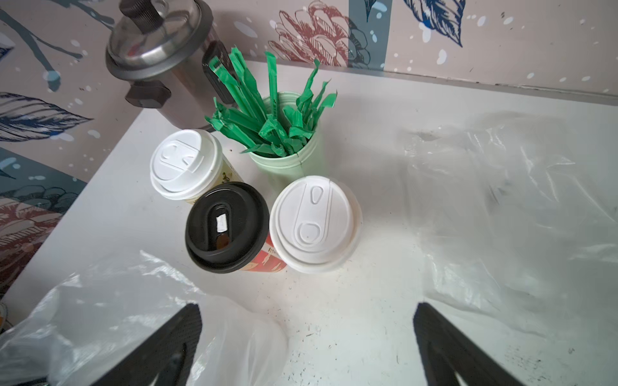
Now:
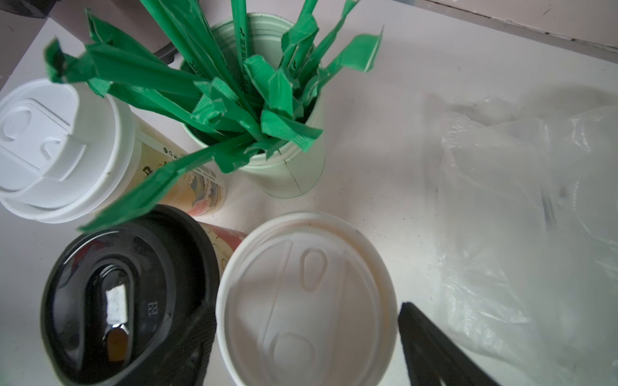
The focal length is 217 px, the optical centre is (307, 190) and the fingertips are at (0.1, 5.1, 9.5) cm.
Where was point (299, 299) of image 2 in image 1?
[310, 207]
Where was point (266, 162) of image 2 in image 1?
[290, 162]
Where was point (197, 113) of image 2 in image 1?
[261, 131]
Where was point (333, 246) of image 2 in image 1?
[325, 183]
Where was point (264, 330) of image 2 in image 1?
[294, 223]
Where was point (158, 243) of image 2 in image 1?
[241, 192]
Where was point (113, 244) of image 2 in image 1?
[219, 196]
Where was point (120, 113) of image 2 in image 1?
[216, 145]
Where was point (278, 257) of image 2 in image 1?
[299, 191]
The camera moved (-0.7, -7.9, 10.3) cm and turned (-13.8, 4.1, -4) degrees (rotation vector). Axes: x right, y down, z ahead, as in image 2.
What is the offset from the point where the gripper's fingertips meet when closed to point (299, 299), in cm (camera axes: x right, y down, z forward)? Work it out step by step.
Same point in image 1: (310, 207)
Lens distortion: small
Corrected for the turn = (310, 207) rotated by (13.8, -4.1, 4) degrees = (295, 154)
Shift in y = 154 - 299 = -145 px
Pixels from centre = 154 - 190 = -36 px
Depth = (focal length · move down - pixels from centre · move ahead) / shift = (217 · (-7.9) - (-36) · 10.3) / (-145) = (-1714.3 - (-370.8)) / (-145) = -1343.5 / (-145) = 9.3 cm
Right of the camera ≈ -0.3 cm
Down from the camera ≈ 4.3 cm
From the fingertips = (right, down, depth) - fingertips = (-0.3, 4.3, 9.3) - (0.1, 5.1, 9.5) = (-0.4, -0.8, -0.2) cm
If I closed now, would that point be between the fingertips? yes
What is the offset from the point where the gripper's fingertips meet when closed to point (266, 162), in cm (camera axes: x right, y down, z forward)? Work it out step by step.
Same point in image 1: (290, 162)
Lens distortion: small
Corrected for the turn = (290, 162) rotated by (13.8, -4.1, 4) degrees = (277, 104)
Shift in y = 104 - 162 = -58 px
Pixels from centre = 104 - 190 = -86 px
Depth = (focal length · move down - pixels from centre · move ahead) / shift = (217 · (-7.9) - (-86) · 10.3) / (-58) = (-1714.3 - (-885.8)) / (-58) = -828.5 / (-58) = 14.3 cm
Right of the camera ≈ -2.6 cm
Down from the camera ≈ -1.7 cm
From the fingertips = (right, down, depth) - fingertips = (-2.6, -1.7, 14.3) - (0.1, 5.1, 9.5) = (-2.7, -6.8, 4.8) cm
If I closed now, would that point be between the fingertips? no
